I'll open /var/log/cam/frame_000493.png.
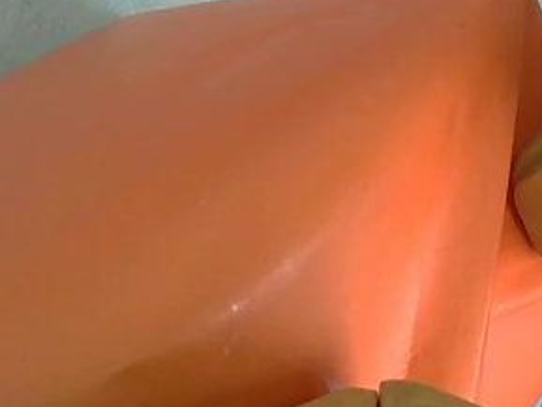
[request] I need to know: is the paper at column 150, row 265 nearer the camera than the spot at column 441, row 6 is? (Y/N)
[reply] Y
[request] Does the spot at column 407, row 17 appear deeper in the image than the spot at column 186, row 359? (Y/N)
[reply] Y
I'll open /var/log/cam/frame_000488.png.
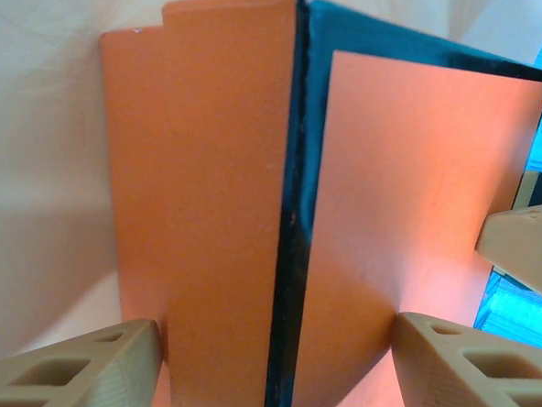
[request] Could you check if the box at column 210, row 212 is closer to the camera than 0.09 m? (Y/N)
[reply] Y
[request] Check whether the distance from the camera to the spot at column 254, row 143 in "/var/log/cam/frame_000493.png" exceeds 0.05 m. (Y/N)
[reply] Y
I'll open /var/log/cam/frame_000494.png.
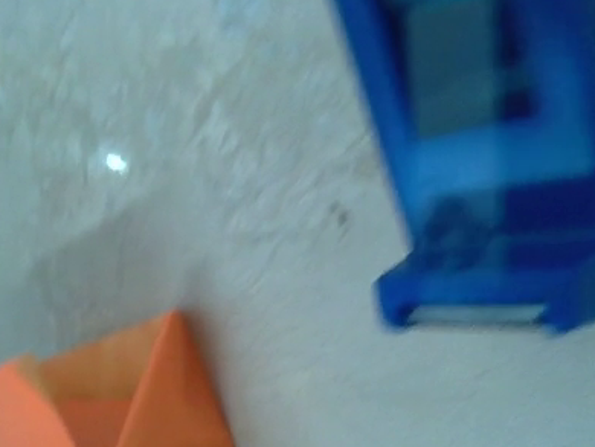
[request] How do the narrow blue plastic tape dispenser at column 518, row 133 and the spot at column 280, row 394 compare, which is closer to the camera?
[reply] It looks like the narrow blue plastic tape dispenser at column 518, row 133 is nearer.
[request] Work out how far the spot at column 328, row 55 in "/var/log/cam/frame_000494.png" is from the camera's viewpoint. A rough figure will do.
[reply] Close to 0.23 m.
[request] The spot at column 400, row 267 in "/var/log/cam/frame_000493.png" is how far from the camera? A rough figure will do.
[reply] Looks like 0.10 m.
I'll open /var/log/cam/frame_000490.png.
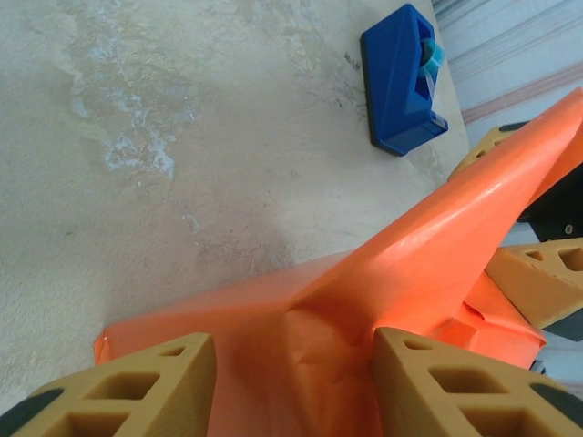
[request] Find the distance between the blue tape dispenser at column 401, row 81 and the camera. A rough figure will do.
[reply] Looks like 0.38 m.
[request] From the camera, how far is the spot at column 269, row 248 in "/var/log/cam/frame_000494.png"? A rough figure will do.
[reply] The depth is 0.26 m.
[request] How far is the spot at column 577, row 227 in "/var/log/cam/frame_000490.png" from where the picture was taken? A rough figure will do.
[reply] Depth: 0.20 m.
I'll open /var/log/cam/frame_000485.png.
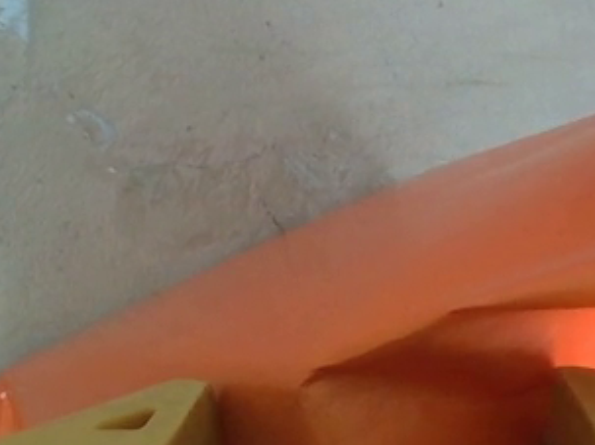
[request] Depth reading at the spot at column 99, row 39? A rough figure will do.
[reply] The depth is 0.23 m.
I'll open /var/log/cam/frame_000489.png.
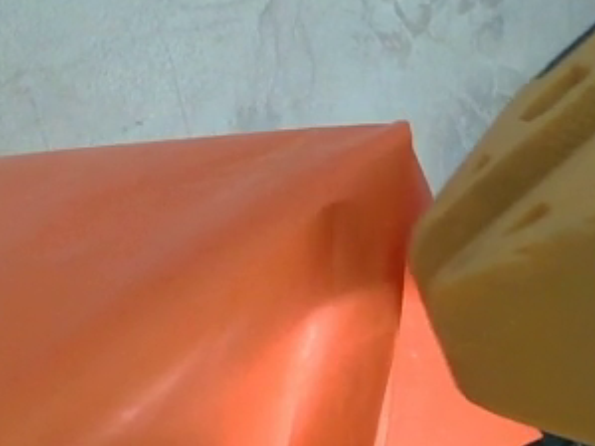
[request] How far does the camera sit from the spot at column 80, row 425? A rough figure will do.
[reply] 0.07 m.
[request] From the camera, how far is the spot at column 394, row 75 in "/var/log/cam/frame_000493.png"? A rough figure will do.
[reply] It's about 0.10 m away.
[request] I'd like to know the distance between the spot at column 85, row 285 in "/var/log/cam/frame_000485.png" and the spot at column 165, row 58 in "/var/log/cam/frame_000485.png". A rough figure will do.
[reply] About 0.07 m apart.
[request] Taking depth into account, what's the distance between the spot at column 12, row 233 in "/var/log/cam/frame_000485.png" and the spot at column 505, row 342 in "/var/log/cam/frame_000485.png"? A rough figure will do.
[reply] 0.16 m or so.
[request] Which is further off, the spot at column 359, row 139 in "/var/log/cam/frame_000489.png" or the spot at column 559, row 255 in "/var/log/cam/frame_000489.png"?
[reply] The spot at column 359, row 139 in "/var/log/cam/frame_000489.png" is further.
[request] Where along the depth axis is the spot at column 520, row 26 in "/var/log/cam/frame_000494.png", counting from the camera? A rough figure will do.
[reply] 0.12 m.
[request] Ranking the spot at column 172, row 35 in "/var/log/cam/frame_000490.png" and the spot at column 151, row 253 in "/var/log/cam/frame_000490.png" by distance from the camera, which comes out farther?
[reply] I'd go with the spot at column 172, row 35 in "/var/log/cam/frame_000490.png".
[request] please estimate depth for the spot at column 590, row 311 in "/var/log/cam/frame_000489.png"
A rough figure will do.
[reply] That's 0.07 m.
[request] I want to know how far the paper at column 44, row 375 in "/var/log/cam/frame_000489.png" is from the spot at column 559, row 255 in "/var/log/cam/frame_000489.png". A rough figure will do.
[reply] Looks like 0.05 m.
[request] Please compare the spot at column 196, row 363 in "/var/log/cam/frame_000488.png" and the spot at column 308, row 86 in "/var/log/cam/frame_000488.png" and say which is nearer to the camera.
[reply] The nearer one is the spot at column 308, row 86 in "/var/log/cam/frame_000488.png".
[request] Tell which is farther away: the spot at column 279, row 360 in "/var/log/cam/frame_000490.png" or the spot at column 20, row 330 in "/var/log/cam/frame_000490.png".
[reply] Probably the spot at column 20, row 330 in "/var/log/cam/frame_000490.png".
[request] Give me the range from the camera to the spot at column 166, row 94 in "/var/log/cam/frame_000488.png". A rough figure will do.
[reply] Roughly 0.06 m from the viewpoint.
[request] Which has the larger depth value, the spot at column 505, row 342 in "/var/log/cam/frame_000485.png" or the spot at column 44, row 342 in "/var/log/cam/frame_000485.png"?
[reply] The more distant is the spot at column 44, row 342 in "/var/log/cam/frame_000485.png".
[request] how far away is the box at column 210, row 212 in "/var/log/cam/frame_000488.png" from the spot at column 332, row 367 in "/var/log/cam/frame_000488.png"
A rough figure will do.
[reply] My estimate is 0.04 m.
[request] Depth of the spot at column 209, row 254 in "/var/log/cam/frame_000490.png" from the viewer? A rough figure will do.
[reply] Estimated at 0.23 m.
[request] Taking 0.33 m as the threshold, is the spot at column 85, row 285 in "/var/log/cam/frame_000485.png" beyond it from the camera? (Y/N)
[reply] N
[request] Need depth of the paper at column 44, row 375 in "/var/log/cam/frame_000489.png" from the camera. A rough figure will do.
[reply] It's 0.08 m away.
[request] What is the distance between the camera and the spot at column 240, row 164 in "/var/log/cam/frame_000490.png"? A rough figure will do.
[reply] 0.27 m, roughly.
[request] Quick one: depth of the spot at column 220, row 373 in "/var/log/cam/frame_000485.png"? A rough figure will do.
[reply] That's 0.10 m.
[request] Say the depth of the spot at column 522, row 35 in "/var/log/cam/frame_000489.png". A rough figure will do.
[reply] Around 0.47 m.
